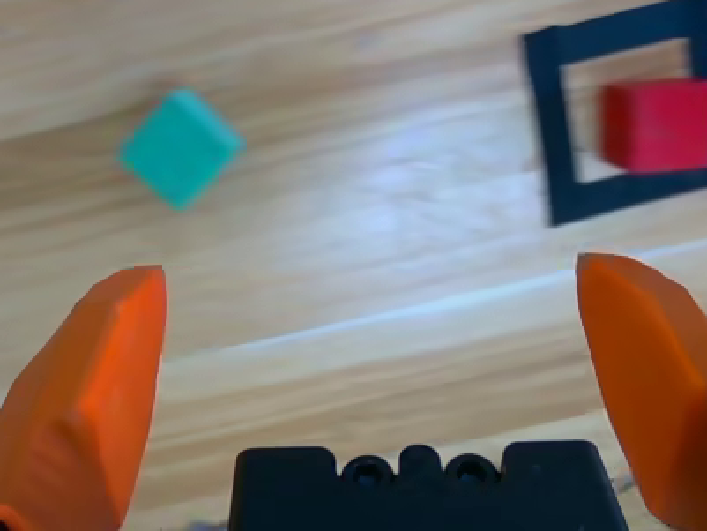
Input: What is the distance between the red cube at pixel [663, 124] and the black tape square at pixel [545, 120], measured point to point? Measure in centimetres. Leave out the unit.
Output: 5.8
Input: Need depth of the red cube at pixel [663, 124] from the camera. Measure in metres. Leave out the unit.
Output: 0.324
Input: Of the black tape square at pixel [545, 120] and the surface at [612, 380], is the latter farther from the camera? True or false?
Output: false
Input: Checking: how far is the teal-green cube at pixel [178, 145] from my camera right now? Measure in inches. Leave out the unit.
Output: 12.4
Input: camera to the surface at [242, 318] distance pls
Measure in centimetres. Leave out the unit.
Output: 38.6
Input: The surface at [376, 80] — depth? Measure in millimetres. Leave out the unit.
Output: 350
